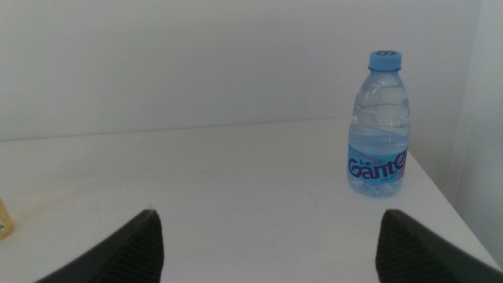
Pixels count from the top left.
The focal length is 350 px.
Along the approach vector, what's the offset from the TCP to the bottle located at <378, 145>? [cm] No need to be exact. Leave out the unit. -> 26
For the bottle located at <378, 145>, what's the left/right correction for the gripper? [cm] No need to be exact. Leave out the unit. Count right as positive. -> 13
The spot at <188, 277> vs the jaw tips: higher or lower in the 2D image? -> lower
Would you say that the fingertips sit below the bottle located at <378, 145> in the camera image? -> yes
